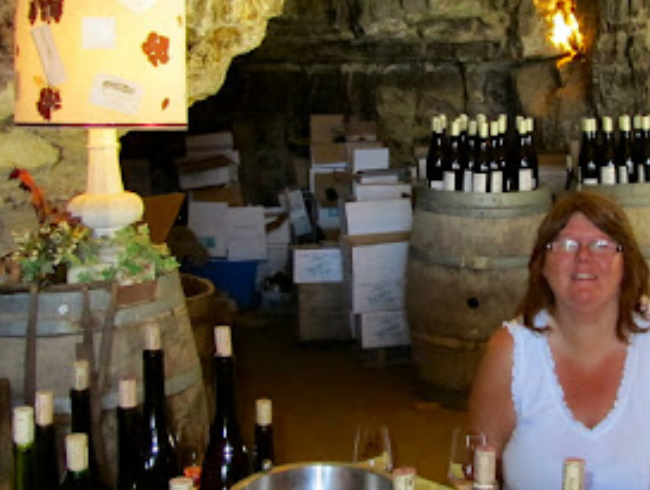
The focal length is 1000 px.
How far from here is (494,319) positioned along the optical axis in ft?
14.5

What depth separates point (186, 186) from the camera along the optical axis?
23.3 ft

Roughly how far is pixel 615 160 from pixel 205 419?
284 cm

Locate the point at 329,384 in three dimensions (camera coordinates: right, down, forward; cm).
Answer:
(3, 70, 512)

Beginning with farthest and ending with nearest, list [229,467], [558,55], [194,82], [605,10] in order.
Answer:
[558,55] > [605,10] > [194,82] > [229,467]

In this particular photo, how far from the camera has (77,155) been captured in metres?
3.86

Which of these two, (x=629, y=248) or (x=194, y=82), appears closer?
(x=629, y=248)

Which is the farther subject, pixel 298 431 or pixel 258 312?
pixel 258 312

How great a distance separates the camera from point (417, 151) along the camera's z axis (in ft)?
23.6

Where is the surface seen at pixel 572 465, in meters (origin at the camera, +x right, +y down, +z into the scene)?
(0.29, 0.25, 1.14)

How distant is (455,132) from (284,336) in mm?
1842

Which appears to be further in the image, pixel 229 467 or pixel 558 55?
pixel 558 55

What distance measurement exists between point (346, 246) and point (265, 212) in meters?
1.65

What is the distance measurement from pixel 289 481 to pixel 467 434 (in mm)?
680

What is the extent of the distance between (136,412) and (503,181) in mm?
3341

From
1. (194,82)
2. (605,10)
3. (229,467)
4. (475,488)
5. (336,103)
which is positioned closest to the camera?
(475,488)

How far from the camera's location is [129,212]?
3.01 m

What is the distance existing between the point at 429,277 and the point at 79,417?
2.89 m

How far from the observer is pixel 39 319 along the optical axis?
2.67 metres

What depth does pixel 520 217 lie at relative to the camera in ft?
14.4

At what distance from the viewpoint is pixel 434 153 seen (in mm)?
4948

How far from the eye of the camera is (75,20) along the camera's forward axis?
2.70 meters

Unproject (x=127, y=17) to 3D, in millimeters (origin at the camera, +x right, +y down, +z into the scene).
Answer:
(-531, -620, 2742)
